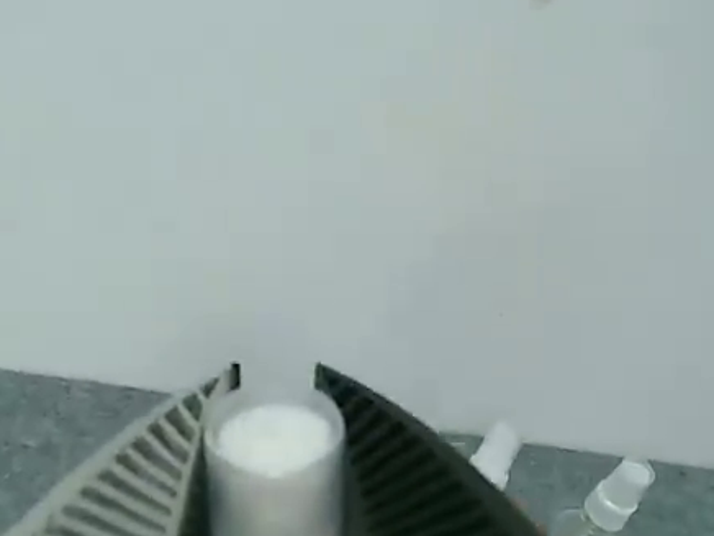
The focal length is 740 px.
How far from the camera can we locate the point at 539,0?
0.465m

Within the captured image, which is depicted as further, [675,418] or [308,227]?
[675,418]

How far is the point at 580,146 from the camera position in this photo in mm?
523

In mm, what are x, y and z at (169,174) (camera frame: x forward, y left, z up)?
(475, 122, 61)

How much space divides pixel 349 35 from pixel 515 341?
283 mm

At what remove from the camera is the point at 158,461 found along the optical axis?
0.098 metres

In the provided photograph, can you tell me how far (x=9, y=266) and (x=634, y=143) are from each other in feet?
1.438

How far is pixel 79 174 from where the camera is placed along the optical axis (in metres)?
0.464

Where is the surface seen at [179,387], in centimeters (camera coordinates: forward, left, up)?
(56.1, 13.6, -9.1)

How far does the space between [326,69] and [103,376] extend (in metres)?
0.277

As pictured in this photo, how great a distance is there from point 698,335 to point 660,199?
146mm

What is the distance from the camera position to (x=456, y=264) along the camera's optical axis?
0.553m

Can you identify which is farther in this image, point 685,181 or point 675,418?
point 675,418

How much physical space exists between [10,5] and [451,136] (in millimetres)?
280

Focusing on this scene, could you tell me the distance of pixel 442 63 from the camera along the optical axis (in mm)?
473

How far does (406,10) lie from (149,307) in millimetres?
266

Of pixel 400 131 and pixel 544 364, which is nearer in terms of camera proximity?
pixel 400 131

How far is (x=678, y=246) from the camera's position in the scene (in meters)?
0.584

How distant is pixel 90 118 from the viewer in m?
0.448

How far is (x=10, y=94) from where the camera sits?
432mm

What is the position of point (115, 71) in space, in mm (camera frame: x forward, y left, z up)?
(437, 144, 117)
